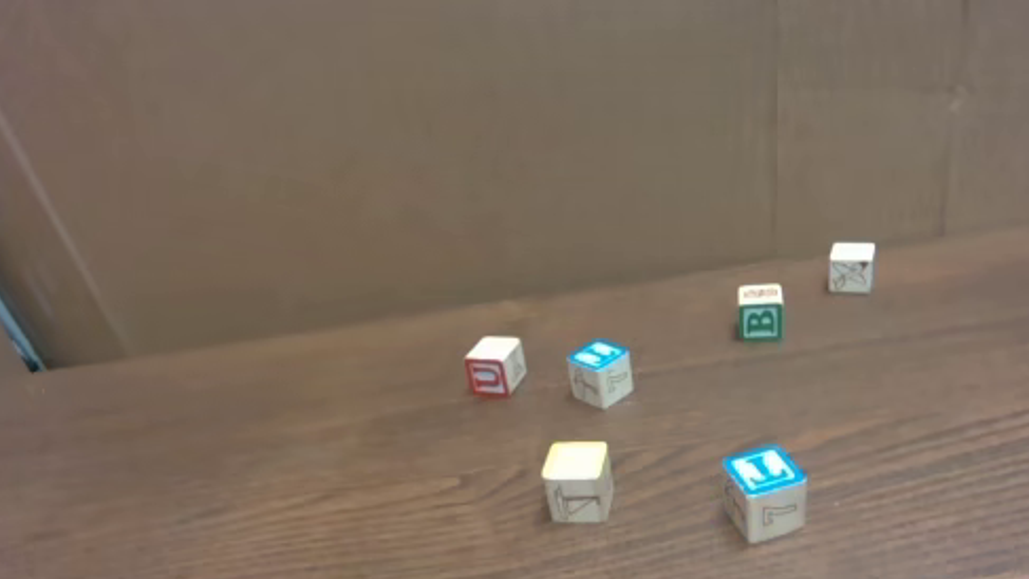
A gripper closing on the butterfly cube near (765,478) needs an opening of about 3.6 cm.
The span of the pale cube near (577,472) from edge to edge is 3.2 cm.
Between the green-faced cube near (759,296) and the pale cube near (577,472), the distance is 21.1 cm.
